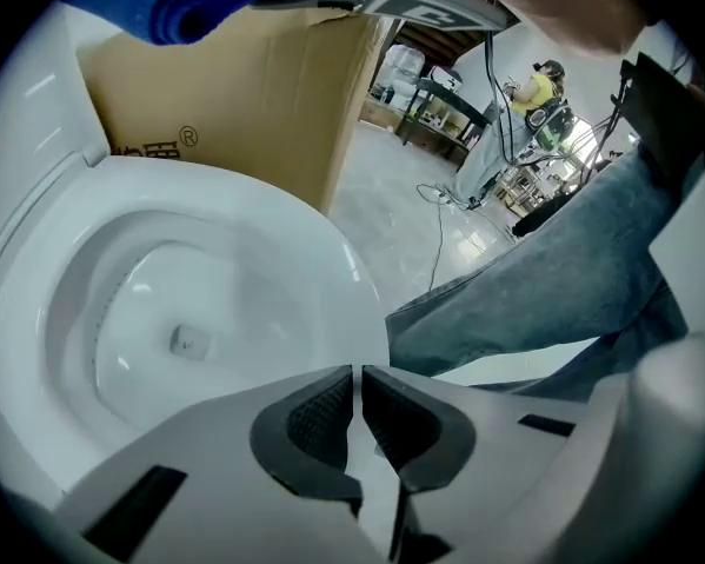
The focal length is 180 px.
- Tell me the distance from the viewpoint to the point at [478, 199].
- Roughly 152.2 centimetres from the viewpoint.
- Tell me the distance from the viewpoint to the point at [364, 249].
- Roughly 88.8 centimetres from the viewpoint.
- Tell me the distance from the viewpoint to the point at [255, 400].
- Roughly 6.6 centimetres from the viewpoint.
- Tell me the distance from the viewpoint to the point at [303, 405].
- Roughly 6.7 centimetres from the viewpoint.
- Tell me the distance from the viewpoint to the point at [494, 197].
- Roughly 210.6 centimetres from the viewpoint.
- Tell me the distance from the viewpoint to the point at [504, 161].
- Roughly 110.5 centimetres from the viewpoint.
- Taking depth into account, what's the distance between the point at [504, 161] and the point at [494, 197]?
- 129.9 centimetres or so.
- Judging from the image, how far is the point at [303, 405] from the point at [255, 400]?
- It comes to 2.2 centimetres.
